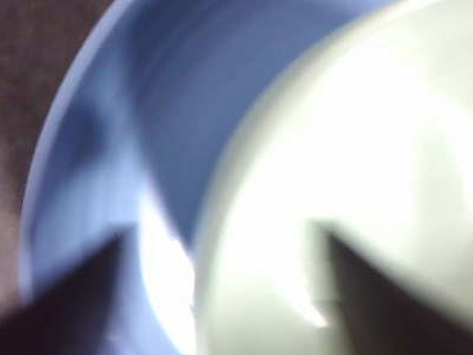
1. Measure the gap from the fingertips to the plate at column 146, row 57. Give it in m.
0.050 m.
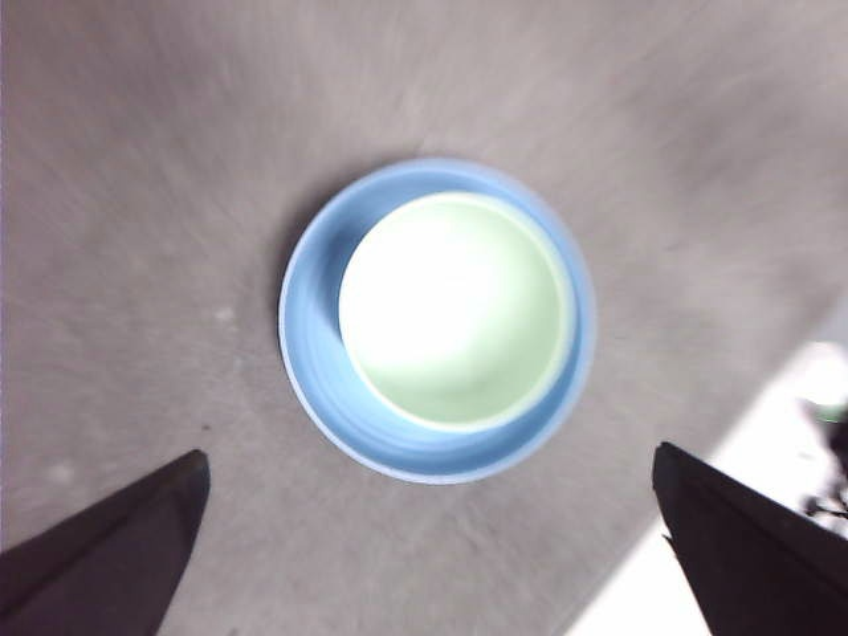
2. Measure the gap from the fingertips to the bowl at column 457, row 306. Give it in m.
0.279 m.
